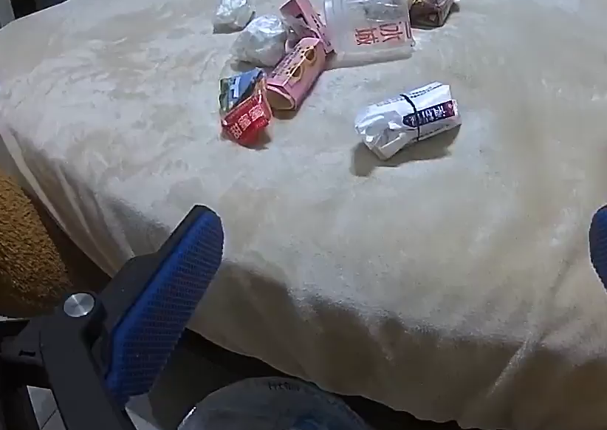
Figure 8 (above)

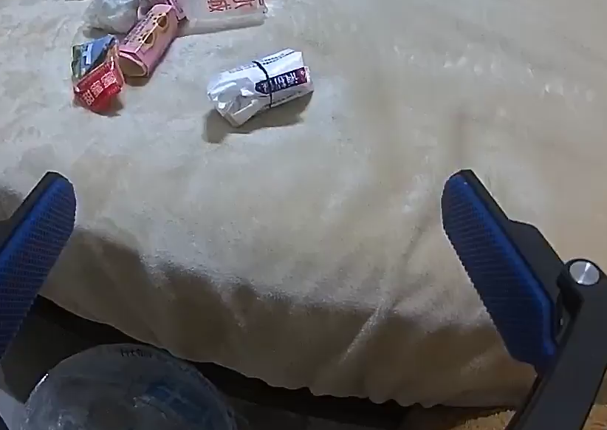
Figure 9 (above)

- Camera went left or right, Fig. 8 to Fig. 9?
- Right.
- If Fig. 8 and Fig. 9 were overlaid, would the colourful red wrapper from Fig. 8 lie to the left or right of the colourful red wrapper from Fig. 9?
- Right.
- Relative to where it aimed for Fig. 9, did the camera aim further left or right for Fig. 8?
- Left.
